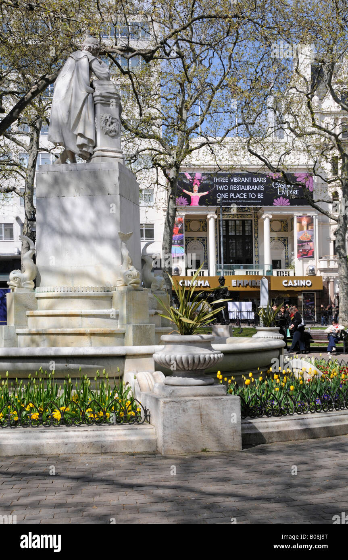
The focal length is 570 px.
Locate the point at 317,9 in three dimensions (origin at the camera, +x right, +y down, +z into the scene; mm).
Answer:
(6335, -11950, 24984)

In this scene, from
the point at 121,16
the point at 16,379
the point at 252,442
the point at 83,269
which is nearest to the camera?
the point at 252,442

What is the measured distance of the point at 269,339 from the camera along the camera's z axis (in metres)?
11.5

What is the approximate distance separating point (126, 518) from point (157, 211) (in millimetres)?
52513

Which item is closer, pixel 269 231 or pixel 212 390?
pixel 212 390

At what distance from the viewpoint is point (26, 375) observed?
8219 mm

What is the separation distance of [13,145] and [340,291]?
2361 centimetres

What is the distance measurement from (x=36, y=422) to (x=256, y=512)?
10.2 feet

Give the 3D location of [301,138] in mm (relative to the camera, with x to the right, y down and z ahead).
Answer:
(7201, -8012, 32094)

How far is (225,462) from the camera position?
19.3ft

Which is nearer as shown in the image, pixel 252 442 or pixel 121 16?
pixel 252 442

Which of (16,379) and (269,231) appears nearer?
(16,379)

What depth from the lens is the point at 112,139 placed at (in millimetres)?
10633

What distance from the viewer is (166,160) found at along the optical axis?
26094mm

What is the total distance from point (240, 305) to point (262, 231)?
3041cm

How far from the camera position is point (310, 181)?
5603 centimetres

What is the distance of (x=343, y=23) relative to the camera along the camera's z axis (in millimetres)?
25328

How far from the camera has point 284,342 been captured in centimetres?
1112

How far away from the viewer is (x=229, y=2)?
72.7ft

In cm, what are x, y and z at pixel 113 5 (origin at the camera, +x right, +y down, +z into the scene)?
(-215, -982, 2025)

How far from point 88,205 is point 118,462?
5.47 meters

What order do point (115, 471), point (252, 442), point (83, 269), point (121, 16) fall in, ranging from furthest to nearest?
1. point (121, 16)
2. point (83, 269)
3. point (252, 442)
4. point (115, 471)

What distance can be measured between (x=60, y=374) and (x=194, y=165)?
26.6 meters
